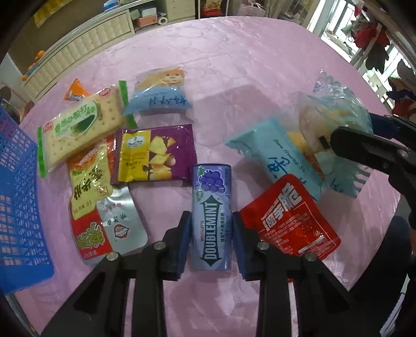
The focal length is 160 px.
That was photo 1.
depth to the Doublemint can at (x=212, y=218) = 105 millimeters.
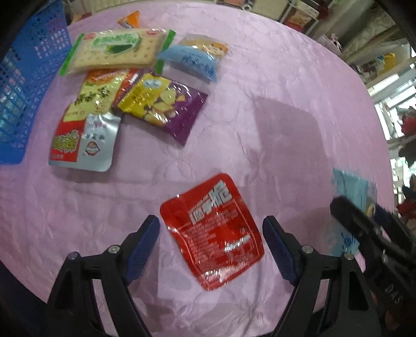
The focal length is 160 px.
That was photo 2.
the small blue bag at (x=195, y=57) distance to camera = 127 millimeters.
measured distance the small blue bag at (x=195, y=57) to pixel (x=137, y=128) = 95 millimeters.
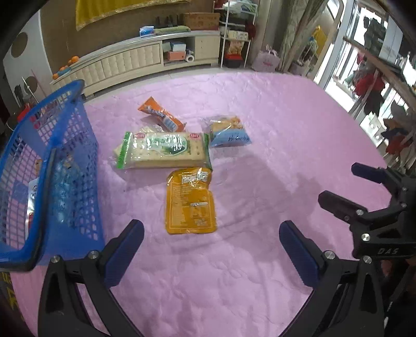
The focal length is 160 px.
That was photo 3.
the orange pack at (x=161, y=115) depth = 248 millimeters.
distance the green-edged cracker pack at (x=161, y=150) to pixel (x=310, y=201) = 235 millimeters.
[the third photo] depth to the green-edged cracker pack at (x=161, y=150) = 210 millimeters.
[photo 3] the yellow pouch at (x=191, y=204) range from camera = 192 millimeters.
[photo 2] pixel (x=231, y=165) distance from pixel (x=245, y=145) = 21 millimeters.
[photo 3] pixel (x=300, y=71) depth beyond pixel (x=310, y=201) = 1331 millimeters.
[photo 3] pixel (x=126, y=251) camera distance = 74 millimeters.
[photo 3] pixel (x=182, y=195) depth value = 198 millimeters.
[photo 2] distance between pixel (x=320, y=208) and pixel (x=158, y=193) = 143 millimeters.
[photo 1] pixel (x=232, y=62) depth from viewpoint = 175 millimeters.
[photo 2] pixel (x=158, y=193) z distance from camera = 100 millimeters.
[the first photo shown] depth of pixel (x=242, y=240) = 83 millimeters.
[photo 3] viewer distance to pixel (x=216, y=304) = 137 millimeters.
